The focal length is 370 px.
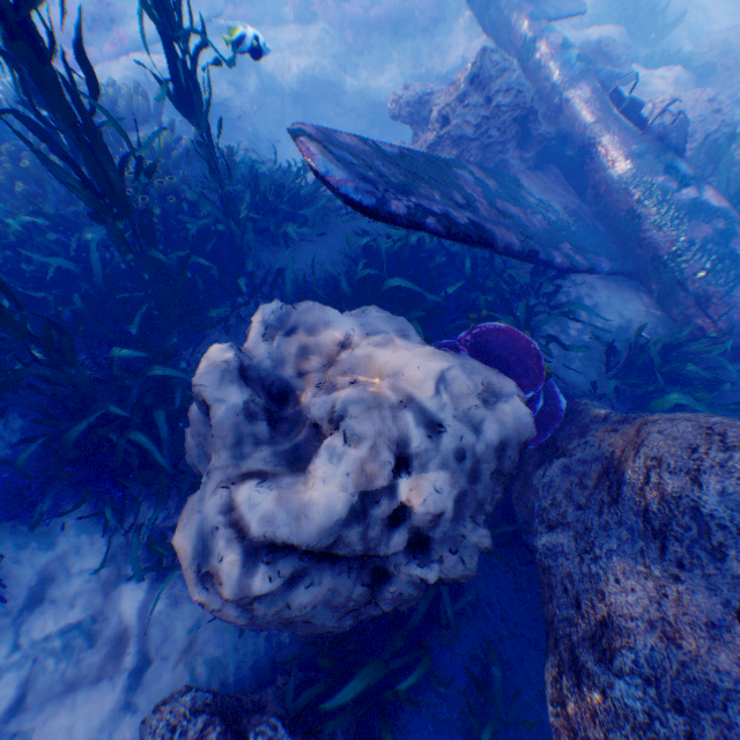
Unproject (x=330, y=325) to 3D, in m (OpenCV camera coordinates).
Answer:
(-0.44, -0.49, 4.07)

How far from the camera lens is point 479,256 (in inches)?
240

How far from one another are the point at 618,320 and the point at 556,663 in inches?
194

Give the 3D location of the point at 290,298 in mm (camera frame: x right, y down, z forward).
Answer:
(-1134, -1018, 5297)

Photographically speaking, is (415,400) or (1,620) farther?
(1,620)

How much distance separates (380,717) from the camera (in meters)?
3.24

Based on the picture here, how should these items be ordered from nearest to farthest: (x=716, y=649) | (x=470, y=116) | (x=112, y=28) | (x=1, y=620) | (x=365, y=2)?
(x=716, y=649) < (x=1, y=620) < (x=470, y=116) < (x=112, y=28) < (x=365, y=2)

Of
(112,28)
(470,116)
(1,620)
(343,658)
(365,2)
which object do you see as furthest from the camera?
(365,2)

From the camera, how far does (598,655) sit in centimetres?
278

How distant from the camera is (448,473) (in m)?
2.57

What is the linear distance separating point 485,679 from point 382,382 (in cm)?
319

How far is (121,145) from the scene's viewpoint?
6613 millimetres

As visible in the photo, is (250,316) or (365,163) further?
(250,316)

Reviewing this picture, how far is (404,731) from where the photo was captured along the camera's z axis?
10.9 ft

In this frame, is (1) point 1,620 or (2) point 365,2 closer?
(1) point 1,620

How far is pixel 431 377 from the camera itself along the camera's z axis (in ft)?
9.82

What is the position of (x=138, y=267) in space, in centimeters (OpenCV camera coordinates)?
(-328, -145, 524)

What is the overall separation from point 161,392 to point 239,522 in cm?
304

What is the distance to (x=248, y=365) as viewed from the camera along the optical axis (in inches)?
143

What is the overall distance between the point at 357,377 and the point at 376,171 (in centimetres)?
231

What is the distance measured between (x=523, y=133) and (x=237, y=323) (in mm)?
6449

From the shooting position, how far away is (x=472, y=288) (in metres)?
6.07

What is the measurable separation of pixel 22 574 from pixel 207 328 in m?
3.33
